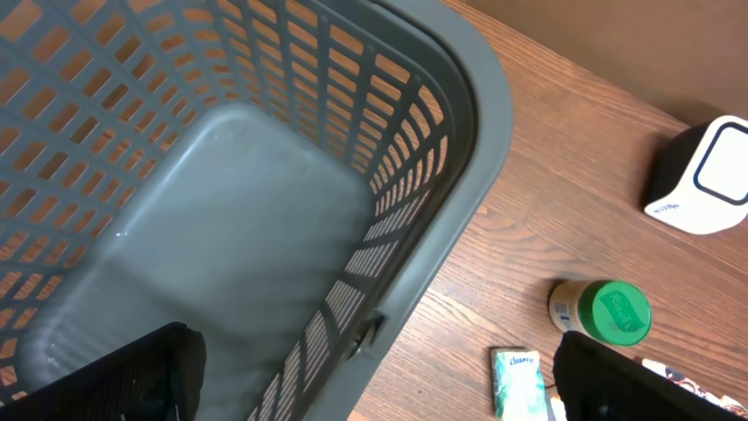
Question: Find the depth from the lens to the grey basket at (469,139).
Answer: approximately 192 millimetres

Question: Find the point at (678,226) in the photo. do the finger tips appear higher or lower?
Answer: lower

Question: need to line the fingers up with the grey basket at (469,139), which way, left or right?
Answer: right

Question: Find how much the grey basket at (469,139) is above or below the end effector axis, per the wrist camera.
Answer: up: 20 millimetres

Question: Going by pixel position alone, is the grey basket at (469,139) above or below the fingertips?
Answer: above

